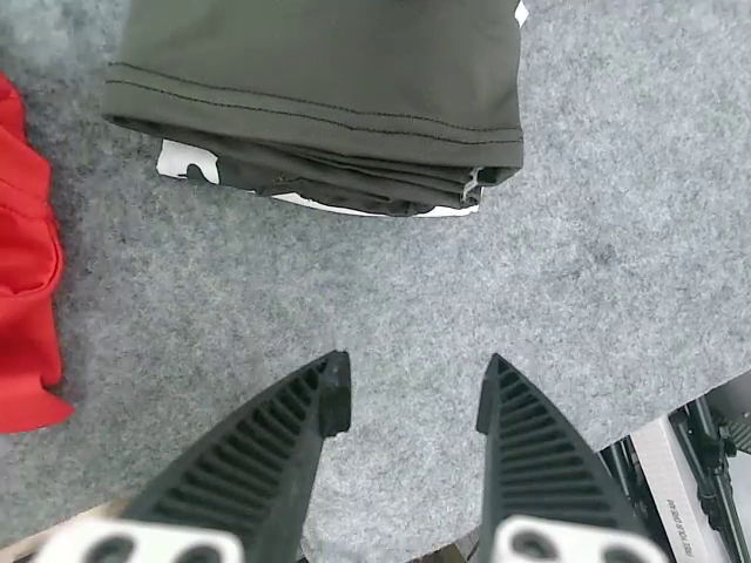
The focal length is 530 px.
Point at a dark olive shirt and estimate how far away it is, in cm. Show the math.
Location: (330, 70)
Endpoints: (102, 108), (519, 108)
Size in the image = 519 - 102 = 417 px
Physical size ≈ 15.4 cm
Depth = focal length · physical size / size in the image = 530 · 15.4 / 417 = 19.6 cm
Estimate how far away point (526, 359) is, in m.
0.27
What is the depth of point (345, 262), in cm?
24.9
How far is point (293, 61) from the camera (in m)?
0.20
